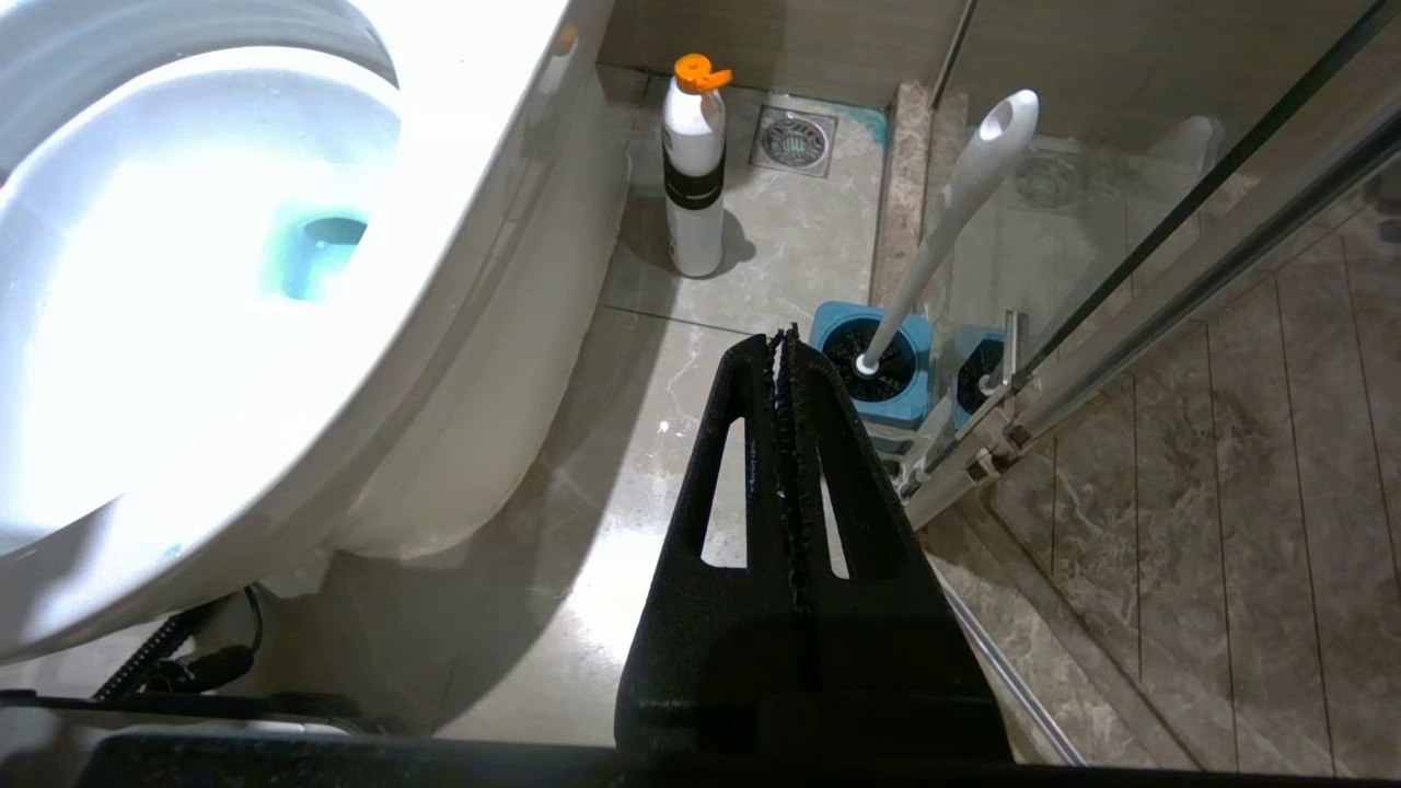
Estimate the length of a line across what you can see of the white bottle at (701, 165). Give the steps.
Actual size: about 5.5 cm
Opposite edges: (664, 163), (724, 167)
Apparent size = sqrt((724 - 664)^2 + (167 - 163)^2) = 60 px
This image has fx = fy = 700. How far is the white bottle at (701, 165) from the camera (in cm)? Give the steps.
Distance = focal length * actual size / apparent size = 700 * 5.5 / 60 = 64.2 cm
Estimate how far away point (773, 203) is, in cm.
84.6
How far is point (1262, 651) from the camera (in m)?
0.611
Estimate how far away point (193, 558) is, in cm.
29.1
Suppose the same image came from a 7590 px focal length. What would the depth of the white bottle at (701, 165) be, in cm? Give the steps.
Distance = focal length * actual size / apparent size = 7590 * 5.5 / 60 = 695.8 cm
